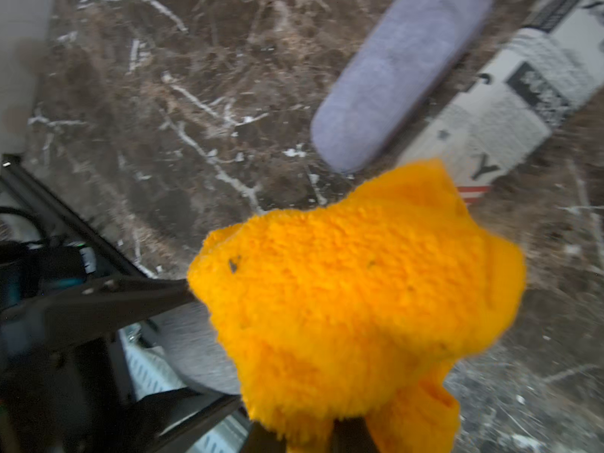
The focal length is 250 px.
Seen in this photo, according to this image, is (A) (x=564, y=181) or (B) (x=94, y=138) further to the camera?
(B) (x=94, y=138)

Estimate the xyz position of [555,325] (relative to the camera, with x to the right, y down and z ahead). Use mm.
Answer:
(188, 69, 183)

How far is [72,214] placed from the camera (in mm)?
416

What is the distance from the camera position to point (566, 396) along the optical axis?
182 mm

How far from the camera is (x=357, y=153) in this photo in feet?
0.680

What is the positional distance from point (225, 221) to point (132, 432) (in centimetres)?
18.8

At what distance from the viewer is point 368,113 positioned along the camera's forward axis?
19.7 centimetres

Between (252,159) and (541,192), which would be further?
(252,159)

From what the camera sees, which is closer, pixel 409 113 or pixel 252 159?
pixel 409 113

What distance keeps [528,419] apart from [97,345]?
307 millimetres

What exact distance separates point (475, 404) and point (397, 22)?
11.27 inches

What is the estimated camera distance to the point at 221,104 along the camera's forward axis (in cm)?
29.4

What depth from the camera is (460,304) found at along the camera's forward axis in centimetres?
6.2

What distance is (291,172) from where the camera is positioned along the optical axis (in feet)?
0.860

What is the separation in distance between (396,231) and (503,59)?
0.174 metres

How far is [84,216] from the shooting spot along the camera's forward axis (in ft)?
1.325

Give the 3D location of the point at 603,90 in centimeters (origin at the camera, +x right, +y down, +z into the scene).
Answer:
(20.8, -8.8, 16.9)

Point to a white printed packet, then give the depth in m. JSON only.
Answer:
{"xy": [515, 106], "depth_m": 0.160}
